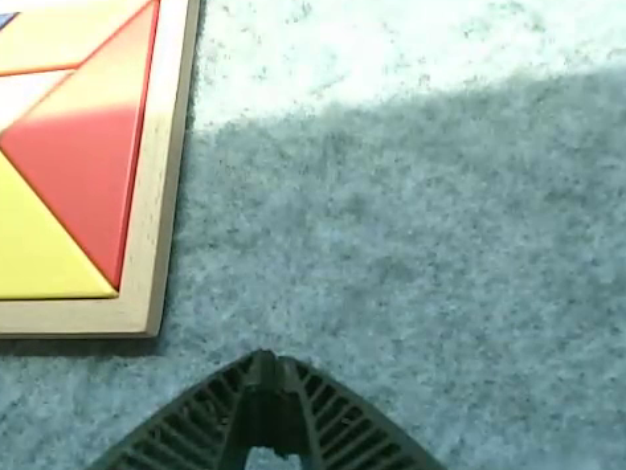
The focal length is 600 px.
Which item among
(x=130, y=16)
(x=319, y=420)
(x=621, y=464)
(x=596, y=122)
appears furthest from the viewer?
(x=130, y=16)

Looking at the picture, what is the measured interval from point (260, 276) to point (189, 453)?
7.4cm

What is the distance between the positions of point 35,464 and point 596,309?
0.151 metres

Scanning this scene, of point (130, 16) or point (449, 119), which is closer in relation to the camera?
point (449, 119)

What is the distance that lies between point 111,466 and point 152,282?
7.6cm

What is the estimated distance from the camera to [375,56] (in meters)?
0.182

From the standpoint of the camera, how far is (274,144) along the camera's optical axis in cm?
17.8

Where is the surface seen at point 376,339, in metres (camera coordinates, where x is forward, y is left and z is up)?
(0.152, -0.016, -0.027)

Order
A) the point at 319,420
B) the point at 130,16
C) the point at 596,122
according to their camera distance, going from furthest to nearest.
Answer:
the point at 130,16 > the point at 596,122 > the point at 319,420

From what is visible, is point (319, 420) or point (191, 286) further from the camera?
point (191, 286)

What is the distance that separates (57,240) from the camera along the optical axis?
0.171 m

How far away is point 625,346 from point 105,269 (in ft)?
0.440

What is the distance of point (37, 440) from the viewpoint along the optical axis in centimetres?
16.2

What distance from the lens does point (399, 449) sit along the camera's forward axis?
0.097 metres

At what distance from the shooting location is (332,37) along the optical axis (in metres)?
0.188

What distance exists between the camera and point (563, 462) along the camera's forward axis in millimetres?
135

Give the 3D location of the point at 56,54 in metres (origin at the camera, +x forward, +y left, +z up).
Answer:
(0.194, 0.082, 0.058)

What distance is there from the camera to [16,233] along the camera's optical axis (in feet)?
0.572

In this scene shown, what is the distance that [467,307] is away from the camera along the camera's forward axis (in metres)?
0.151

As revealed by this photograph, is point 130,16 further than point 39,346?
Yes

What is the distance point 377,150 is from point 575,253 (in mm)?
59

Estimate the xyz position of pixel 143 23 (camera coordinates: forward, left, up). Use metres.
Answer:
(0.192, 0.053, 0.067)

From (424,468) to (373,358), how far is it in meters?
0.060
